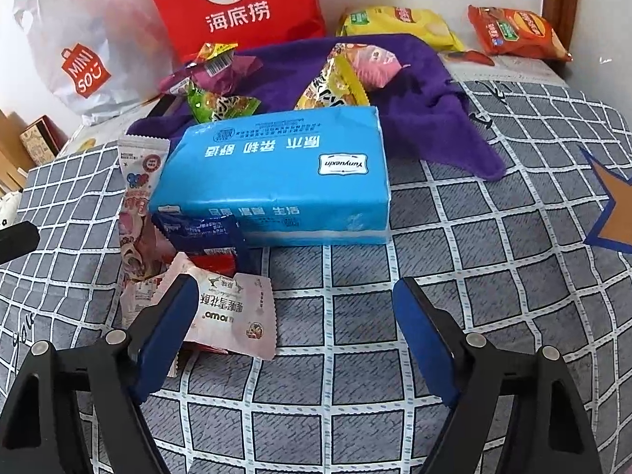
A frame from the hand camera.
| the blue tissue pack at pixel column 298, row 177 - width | 9.2 cm |
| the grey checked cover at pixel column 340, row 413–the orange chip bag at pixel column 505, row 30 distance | 53.1 cm |
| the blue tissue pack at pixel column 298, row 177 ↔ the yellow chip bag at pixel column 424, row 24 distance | 36.1 cm |
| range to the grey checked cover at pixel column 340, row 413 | 12.0 cm |
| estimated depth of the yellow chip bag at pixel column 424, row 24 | 34.2 cm |
